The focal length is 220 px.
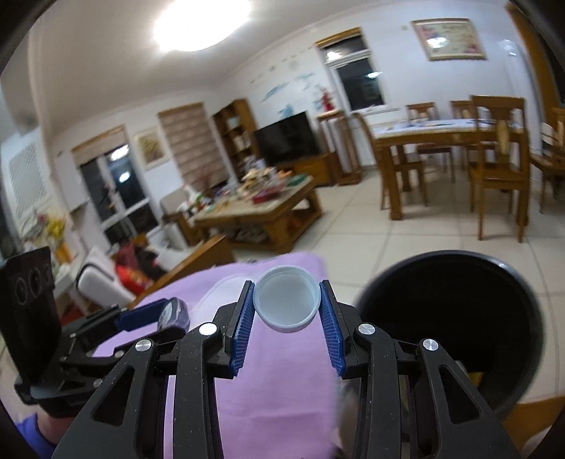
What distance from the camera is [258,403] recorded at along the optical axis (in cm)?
18.9

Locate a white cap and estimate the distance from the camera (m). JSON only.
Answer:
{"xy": [286, 303], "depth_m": 0.113}

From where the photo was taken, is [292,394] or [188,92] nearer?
[292,394]

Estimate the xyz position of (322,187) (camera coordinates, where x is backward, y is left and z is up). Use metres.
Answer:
(-3.474, -0.652, 0.808)

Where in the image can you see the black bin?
(452, 328)

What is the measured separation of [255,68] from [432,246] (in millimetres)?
4262

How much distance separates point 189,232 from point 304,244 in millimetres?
1872

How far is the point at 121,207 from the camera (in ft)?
9.611

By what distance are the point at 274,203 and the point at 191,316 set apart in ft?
5.315

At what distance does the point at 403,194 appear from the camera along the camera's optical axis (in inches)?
91.10

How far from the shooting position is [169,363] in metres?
0.066

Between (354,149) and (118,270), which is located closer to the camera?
(118,270)

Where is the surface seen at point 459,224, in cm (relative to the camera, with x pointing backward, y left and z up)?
(-144.1, -152.5, 10.9)

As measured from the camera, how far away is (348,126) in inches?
117.85

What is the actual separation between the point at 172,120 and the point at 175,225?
221.3 cm

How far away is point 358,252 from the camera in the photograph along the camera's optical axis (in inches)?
66.43

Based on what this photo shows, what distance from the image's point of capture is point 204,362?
0.217ft

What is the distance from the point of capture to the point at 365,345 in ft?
0.256

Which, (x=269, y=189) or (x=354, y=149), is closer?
(x=269, y=189)
